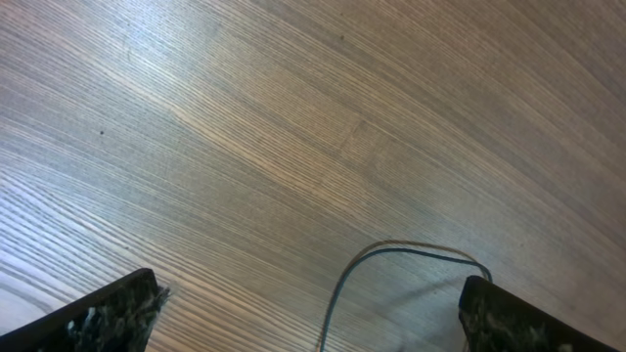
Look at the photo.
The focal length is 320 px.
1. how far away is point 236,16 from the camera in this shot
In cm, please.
Estimated at 29.7 centimeters.
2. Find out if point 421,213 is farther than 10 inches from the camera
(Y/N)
Y
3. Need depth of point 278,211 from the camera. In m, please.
About 0.336 meters.
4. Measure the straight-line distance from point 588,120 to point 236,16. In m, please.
Close to 0.412 meters.
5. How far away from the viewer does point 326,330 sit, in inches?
14.5 inches, roughly.
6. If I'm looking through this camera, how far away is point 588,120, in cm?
Maybe 37.0 centimeters.
